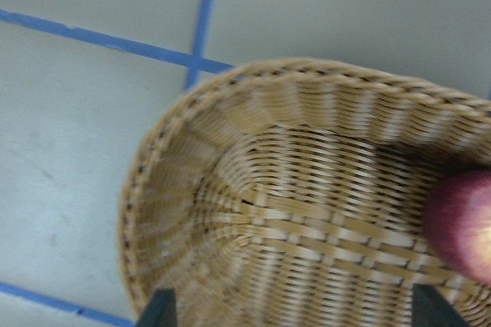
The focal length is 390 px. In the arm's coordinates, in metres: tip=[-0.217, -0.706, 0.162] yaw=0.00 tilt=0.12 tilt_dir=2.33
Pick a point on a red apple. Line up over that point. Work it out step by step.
Red apple: pixel (475, 212)
Going straight down, the gripper lands at: (294, 223)
Offset right in the image ≈ 0.117 m
Offset up in the image ≈ 0.017 m
Image right, in the arm's axes = (cos(yaw), sin(yaw)) = (cos(0.00), sin(0.00)) = (1.000, 0.000)
Image up, in the arm's axes = (-sin(yaw), cos(yaw)) = (0.000, 1.000)
Move = offset right * image right + offset up * image up = 0.117 * (1.000, 0.000) + 0.017 * (0.000, 1.000) = (0.117, 0.017) m
Target = tip + move = (-0.217, -0.706) + (0.117, 0.017) = (-0.100, -0.689) m
Distance to move = sqrt(0.117^2 + 0.017^2) = 0.118 m
Lined up before the move (within 0.02 m)? 0.118 >= 0.02, so no
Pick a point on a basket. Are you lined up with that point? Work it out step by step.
Basket: pixel (275, 191)
Going straight down, the gripper lands at: (294, 223)
Offset right in the image ≈ -0.014 m
Offset up in the image ≈ 0.026 m
Image right, in the arm's axes = (cos(yaw), sin(yaw)) = (cos(0.00), sin(0.00)) = (1.000, 0.000)
Image up, in the arm's axes = (-sin(yaw), cos(yaw)) = (0.000, 1.000)
Move = offset right * image right + offset up * image up = -0.014 * (1.000, 0.000) + 0.026 * (0.000, 1.000) = (-0.014, 0.026) m
Target = tip + move = (-0.217, -0.706) + (-0.014, 0.026) = (-0.231, -0.680) m
Distance to move = sqrt((-0.014)^2 + 0.026^2) = 0.030 m
Lined up (within 0.02 m)? 0.030 >= 0.02, so no
